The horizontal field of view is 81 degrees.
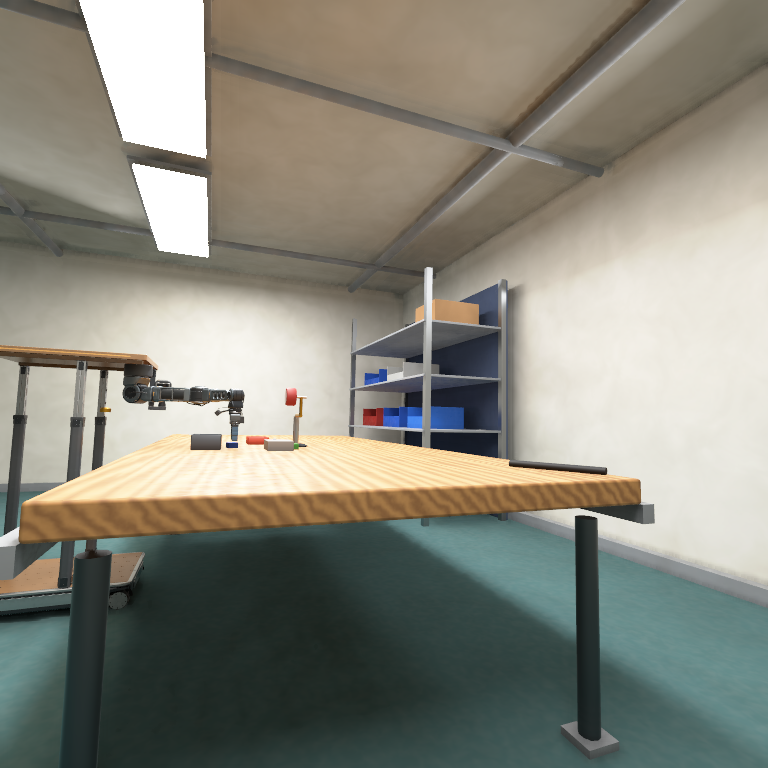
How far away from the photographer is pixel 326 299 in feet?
24.27

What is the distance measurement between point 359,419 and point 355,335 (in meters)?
1.49

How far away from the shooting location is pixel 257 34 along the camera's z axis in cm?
261.7

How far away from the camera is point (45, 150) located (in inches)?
150.40

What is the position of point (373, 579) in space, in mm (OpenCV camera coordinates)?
(-67, 1239, 2821)

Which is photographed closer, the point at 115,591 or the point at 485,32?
the point at 115,591

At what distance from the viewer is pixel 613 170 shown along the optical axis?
377.5 cm

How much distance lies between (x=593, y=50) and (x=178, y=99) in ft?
8.62

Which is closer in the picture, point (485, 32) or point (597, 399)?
point (485, 32)

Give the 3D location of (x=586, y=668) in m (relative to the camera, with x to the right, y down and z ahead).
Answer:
(0.641, 0.901, 1.410)

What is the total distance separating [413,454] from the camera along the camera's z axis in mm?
2216

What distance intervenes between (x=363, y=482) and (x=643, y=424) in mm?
3003

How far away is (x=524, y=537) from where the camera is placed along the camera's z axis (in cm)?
394.1

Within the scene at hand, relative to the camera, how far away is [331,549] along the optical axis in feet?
11.32

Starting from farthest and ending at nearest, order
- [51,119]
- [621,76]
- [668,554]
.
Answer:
[51,119]
[668,554]
[621,76]

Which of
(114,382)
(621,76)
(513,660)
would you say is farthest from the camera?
(114,382)

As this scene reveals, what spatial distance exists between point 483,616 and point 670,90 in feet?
11.60

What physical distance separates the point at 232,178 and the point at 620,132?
10.959 ft

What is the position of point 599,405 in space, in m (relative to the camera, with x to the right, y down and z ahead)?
(1.834, 0.183, 3.790)

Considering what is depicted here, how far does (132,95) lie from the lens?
290.2 cm

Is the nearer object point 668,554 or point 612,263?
point 668,554

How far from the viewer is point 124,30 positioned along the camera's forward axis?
94.96 inches

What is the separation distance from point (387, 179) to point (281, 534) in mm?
3360
